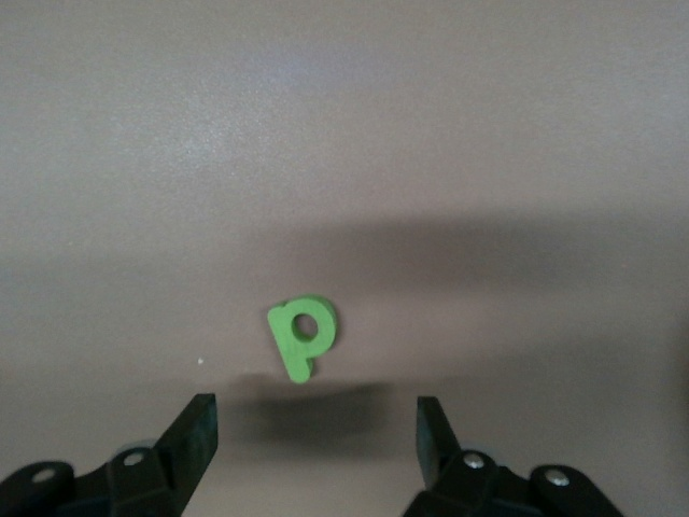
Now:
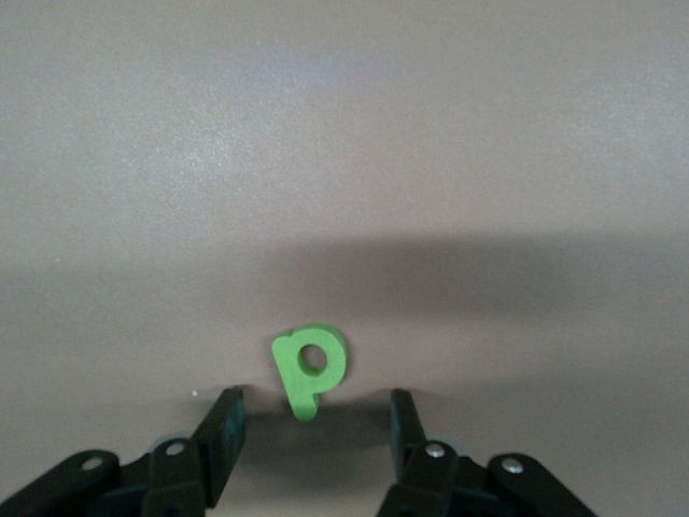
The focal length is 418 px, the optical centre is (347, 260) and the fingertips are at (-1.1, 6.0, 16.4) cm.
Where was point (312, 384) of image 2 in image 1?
[305, 350]
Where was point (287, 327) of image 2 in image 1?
[282, 299]
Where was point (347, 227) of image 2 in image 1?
[332, 206]
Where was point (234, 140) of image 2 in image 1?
[226, 128]
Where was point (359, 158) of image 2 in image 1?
[341, 141]
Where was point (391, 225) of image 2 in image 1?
[374, 203]
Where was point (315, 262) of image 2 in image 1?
[306, 239]
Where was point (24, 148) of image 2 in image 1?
[35, 141]
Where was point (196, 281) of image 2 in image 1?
[197, 259]
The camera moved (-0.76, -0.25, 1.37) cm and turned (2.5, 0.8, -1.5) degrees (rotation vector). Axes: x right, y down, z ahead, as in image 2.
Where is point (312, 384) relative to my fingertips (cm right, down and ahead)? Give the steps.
In image 1: (305, 350)
Lens distortion: small
With the camera's turn undone = (305, 350) rotated by (-2.5, -0.8, 1.5) degrees = (296, 368)
Disparity in x = 296 - 312 = -16 px
Pixels from centre = 296 - 347 = -51 px
Depth = (focal length * move right - pixels from centre * move ahead) / disparity = (418 * (-0.76) - (-51) * 1.37) / (-16) = (-317.68 - (-69.87)) / (-16) = -247.81 / (-16) = 15.5 cm
Right of the camera = (x - centre x) * depth / focal length = (312 - 347) * 15.5 / 418 = -1.3 cm
Down from the camera = (y - centre y) * depth / focal length = (384 - 260) * 15.5 / 418 = 4.6 cm
From the fingertips = (right, down, depth) - fingertips = (-1.3, 4.6, 15.5) - (-1.1, 6.0, 16.4) = (-0.2, -1.4, -0.9) cm
Between the fingers? maybe
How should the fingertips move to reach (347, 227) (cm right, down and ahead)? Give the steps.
In image 1: (332, 206)
Lens distortion: small
With the camera's turn undone = (332, 206) rotated by (-2.5, -0.8, 1.5) degrees = (327, 224)
Disparity in x = 327 - 347 = -20 px
Pixels from centre = 327 - 347 = -20 px
Depth = (focal length * move right - pixels from centre * move ahead) / disparity = (418 * (-0.76) - (-20) * 1.37) / (-20) = (-317.68 - (-27.4)) / (-20) = -290.28 / (-20) = 14.5 cm
Right of the camera = (x - centre x) * depth / focal length = (347 - 347) * 14.5 / 418 = 0.0 cm
Down from the camera = (y - centre y) * depth / focal length = (227 - 260) * 14.5 / 418 = -1.1 cm
From the fingertips = (right, down, depth) - fingertips = (0.0, -1.1, 14.5) - (-1.1, 6.0, 16.4) = (1.1, -7.1, -1.9) cm
Between the fingers? no
